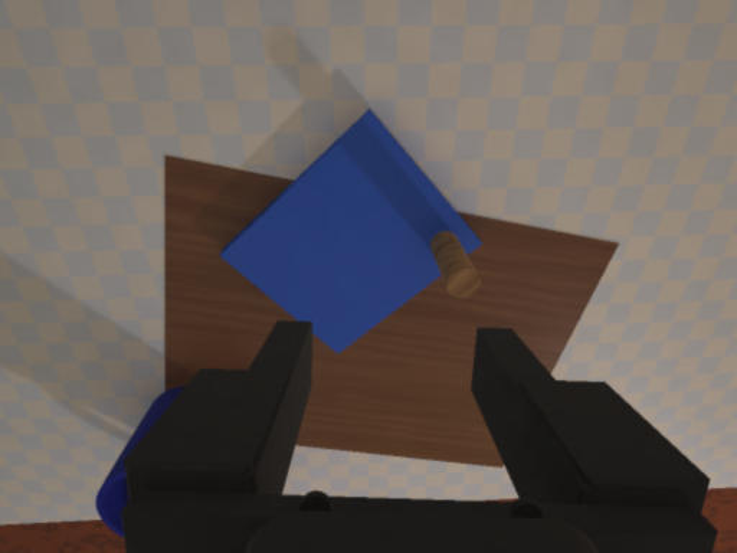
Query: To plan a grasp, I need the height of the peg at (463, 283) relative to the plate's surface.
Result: 48mm.
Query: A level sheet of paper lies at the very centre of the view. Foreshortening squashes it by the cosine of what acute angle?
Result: 28°.
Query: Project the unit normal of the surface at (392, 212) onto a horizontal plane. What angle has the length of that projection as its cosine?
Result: 90°.
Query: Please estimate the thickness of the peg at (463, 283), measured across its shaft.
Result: 17mm.
